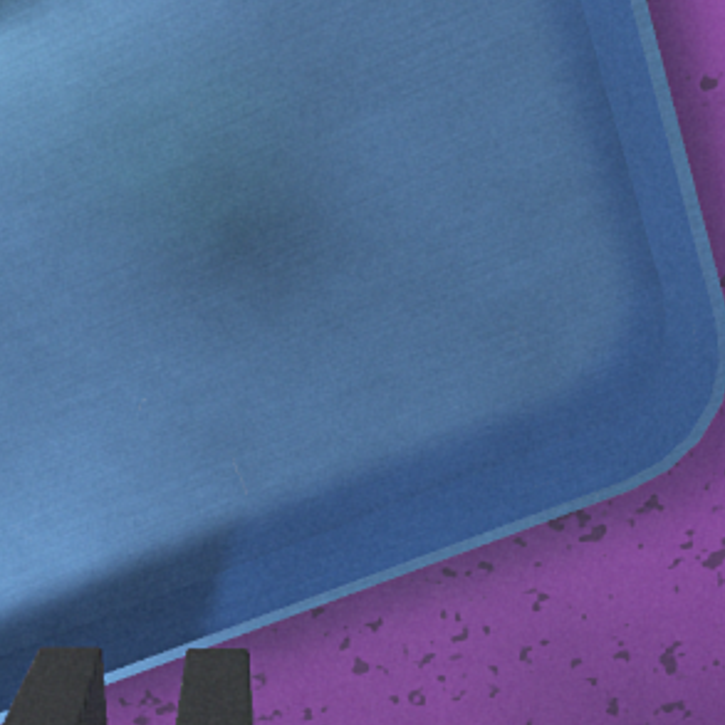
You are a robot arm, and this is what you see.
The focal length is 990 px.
(1) closest to cam between the tray located at [139, 248] and the surface at [706, 550]?
Solution: the tray located at [139, 248]
(2) Looking at this photo, is the surface at [157, 1] or the surface at [510, 647] farther from where the picture was taken?
Solution: the surface at [510, 647]
(3) Depth reading at the surface at [275, 501]?
Solution: 29.6 cm
(4) How far from the camera would you say the surface at [246, 639] is?
Solution: 31.2 cm
